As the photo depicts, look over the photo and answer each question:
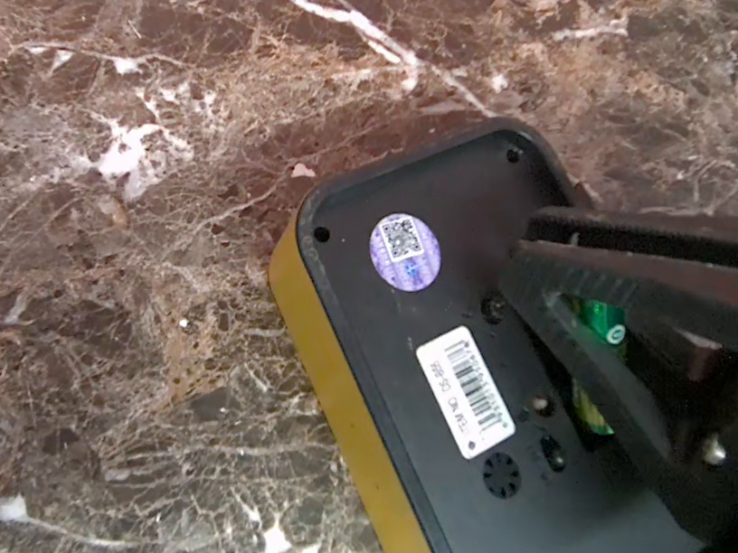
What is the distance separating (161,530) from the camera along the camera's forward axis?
0.177 meters

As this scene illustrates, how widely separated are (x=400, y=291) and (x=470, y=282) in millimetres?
24

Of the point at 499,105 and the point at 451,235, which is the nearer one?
the point at 451,235

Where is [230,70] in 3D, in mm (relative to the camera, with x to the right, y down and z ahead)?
(-54, -75, 227)

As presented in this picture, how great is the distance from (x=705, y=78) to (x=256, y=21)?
21.9cm

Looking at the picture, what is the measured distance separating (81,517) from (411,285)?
0.117 meters

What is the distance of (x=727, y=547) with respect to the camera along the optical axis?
0.161 metres

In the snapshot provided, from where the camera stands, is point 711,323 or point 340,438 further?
point 340,438

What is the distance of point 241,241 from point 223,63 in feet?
0.224

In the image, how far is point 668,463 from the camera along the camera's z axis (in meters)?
0.167

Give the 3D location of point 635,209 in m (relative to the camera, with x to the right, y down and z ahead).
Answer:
(0.109, -0.027, 0.281)

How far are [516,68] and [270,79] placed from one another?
11.2 cm

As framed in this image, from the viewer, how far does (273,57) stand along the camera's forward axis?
23.6 centimetres

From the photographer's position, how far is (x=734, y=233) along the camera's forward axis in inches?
6.54

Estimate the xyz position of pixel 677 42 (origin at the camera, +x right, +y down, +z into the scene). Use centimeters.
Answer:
(14.5, -10.6, 32.1)

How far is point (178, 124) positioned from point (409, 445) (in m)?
0.131

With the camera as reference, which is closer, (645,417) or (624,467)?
(645,417)

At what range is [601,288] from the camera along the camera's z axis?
0.164 meters

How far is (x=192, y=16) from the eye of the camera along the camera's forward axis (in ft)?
0.746

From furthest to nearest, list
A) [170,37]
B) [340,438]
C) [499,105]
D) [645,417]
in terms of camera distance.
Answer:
[499,105] → [170,37] → [340,438] → [645,417]

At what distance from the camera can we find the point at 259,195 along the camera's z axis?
0.715ft

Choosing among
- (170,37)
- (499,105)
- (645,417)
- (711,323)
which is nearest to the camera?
(711,323)

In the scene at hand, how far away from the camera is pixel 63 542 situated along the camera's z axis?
0.544 feet
